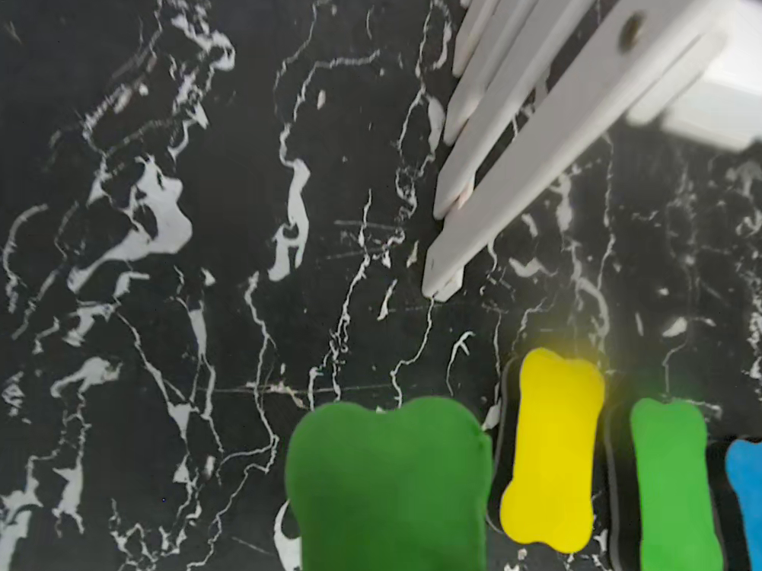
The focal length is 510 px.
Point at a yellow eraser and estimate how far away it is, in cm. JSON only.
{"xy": [563, 390], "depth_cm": 20.7}
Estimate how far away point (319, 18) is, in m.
0.241
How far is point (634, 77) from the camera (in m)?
0.095
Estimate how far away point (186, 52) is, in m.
0.222
